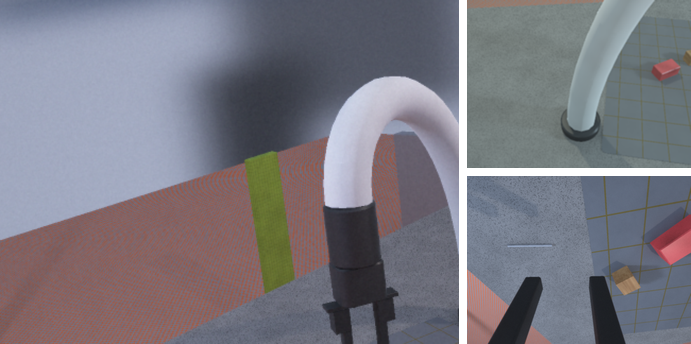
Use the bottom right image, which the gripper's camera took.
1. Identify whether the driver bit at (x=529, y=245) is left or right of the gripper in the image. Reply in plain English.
Relative to the end effector, the driver bit at (x=529, y=245) falls on the left.
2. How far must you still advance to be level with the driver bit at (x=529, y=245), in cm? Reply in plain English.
The axial distance from the jaws to the driver bit at (x=529, y=245) is 10.3cm.
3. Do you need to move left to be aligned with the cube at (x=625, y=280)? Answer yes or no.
No.
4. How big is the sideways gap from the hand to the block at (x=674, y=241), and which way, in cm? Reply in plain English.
The side offset from the fingertips to the block at (x=674, y=241) works out to 14.2cm right.
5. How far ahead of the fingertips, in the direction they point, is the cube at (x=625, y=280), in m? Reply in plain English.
For the fingertips to be even with the cube at (x=625, y=280), the arm must advance 0.074m.
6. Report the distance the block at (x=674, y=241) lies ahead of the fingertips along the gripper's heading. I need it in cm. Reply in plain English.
The approach-axis offset between the TCP and the block at (x=674, y=241) is 7.6cm.
